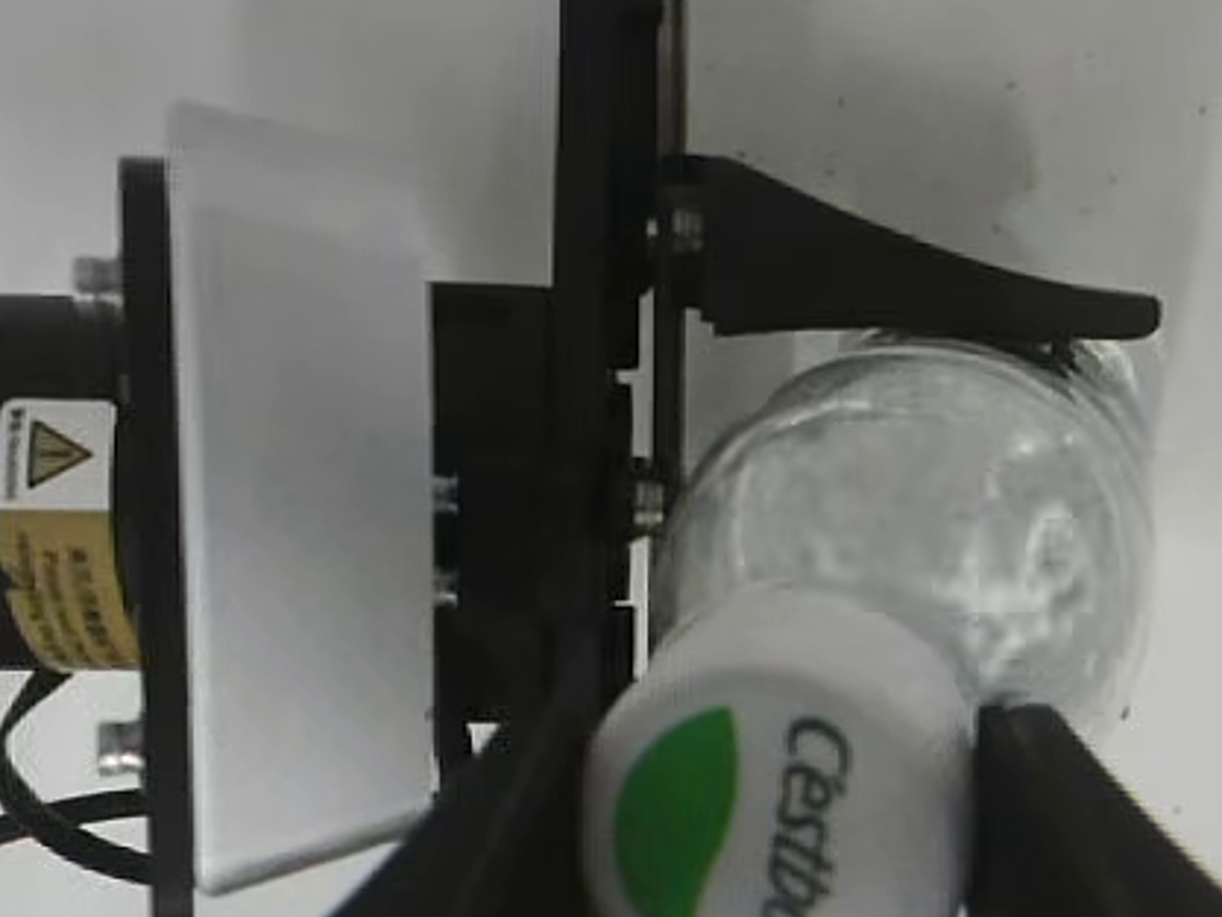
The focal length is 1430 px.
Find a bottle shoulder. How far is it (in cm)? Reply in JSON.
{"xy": [939, 490], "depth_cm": 16.8}
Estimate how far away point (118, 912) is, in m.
0.368
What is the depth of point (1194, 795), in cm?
28.8
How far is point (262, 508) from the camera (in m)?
0.128
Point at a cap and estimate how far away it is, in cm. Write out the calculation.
Position in the image: (778, 845)
Opposite edges: (585, 800), (971, 816)
Size in the image = √((971 - 585)² + (816 - 800)²) = 386 px
True size ≈ 3.0 cm
Distance from the camera = focal length · true size / size in the image = 1430 · 3.0 / 386 = 11.1 cm
